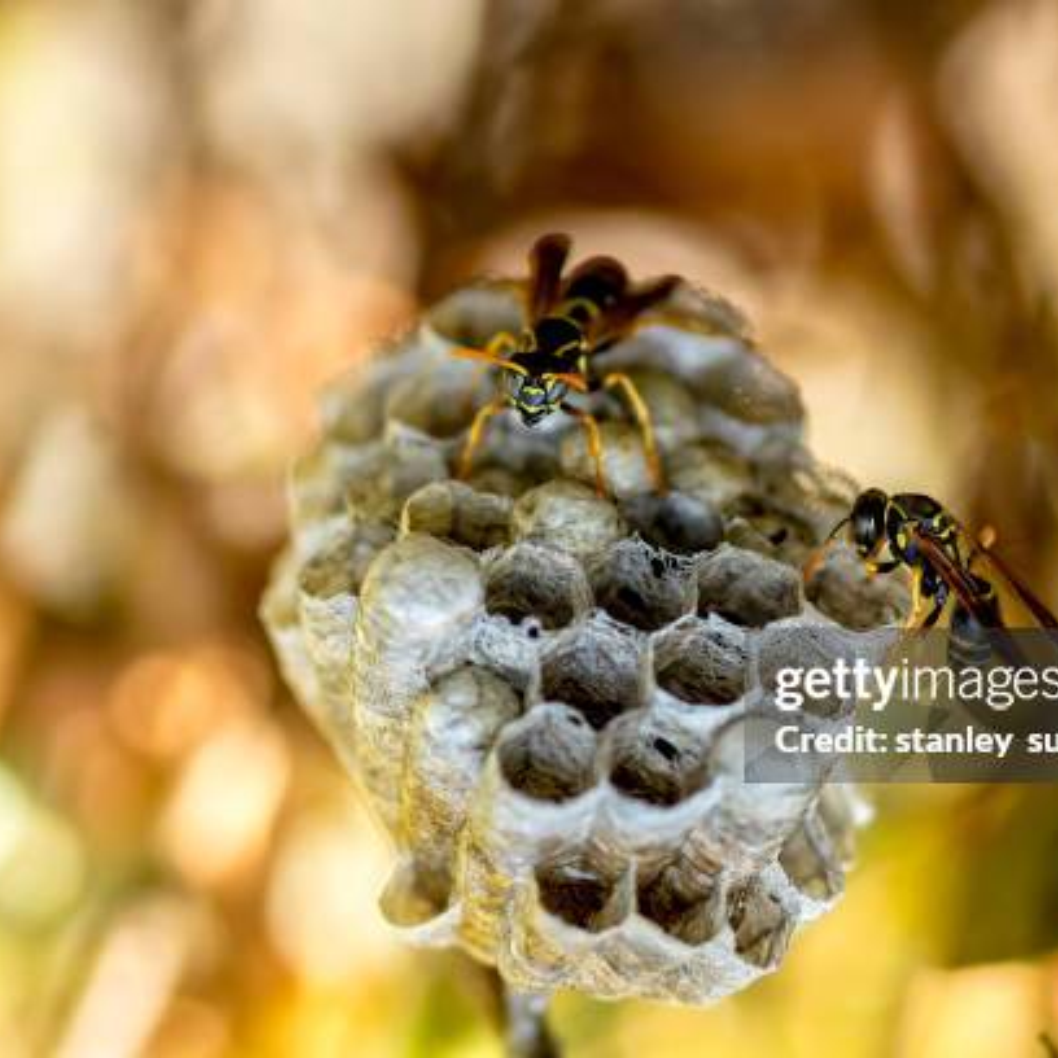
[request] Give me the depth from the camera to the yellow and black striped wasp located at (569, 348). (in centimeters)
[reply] Its depth is about 11.4 cm.
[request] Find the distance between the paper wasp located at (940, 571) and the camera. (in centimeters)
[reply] It's roughly 11.5 cm from the lens.
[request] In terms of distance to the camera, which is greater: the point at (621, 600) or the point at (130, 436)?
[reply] The point at (130, 436) lies farther out.
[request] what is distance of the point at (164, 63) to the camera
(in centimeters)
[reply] 16.8 cm, roughly.
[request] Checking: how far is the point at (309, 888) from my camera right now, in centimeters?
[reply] The camera is 15.7 cm from the point at (309, 888).
